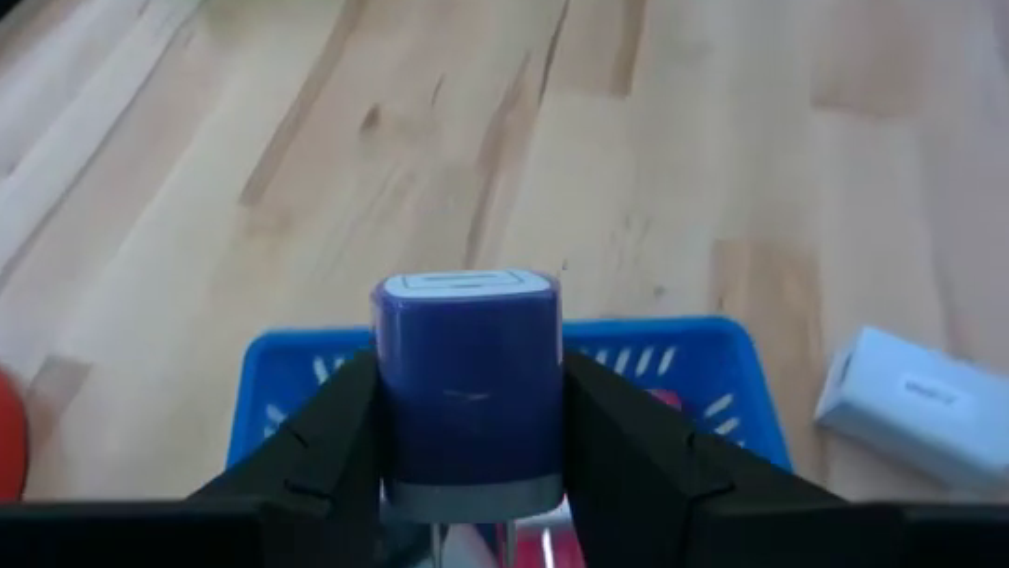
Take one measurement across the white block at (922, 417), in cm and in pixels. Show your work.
Physical size ~ 3.8 cm
Edges: (906, 460), (946, 356)
Apparent size = sqrt((946 - 906)**2 + (460 - 356)**2) = 111 px
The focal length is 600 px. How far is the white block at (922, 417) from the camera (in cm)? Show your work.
Distance from the camera = focal length * physical size / apparent size = 600 * 3.8 / 111 = 20.5 cm
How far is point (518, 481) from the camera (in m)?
0.086
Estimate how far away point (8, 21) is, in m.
0.395
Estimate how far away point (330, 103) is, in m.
0.326
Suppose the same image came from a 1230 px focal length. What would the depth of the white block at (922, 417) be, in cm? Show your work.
Distance from the camera = focal length * physical size / apparent size = 1230 * 3.8 / 111 = 42.1 cm
